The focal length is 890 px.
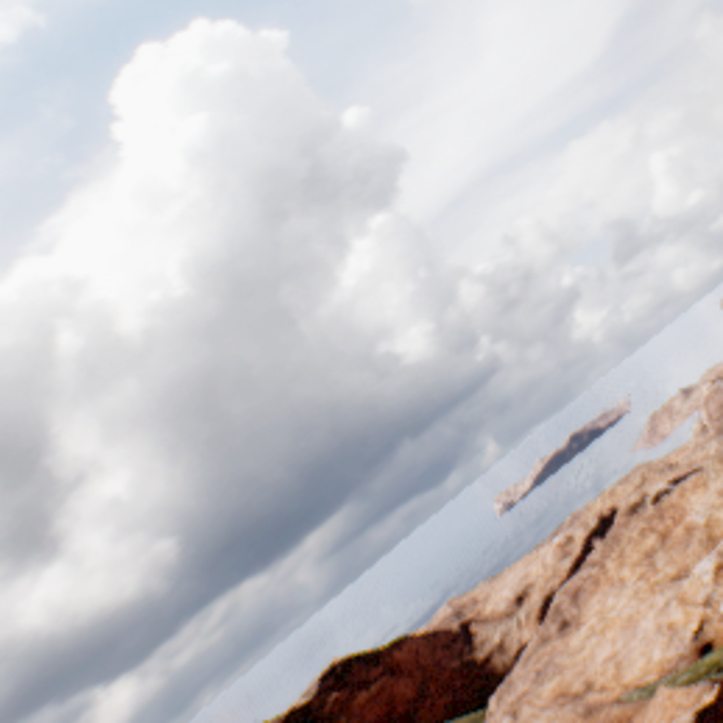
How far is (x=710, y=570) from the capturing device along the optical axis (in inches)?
1913

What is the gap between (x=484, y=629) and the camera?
8675 cm

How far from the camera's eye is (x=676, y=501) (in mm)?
72584

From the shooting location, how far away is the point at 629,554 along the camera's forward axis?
69.0 meters

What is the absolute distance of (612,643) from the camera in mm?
52279
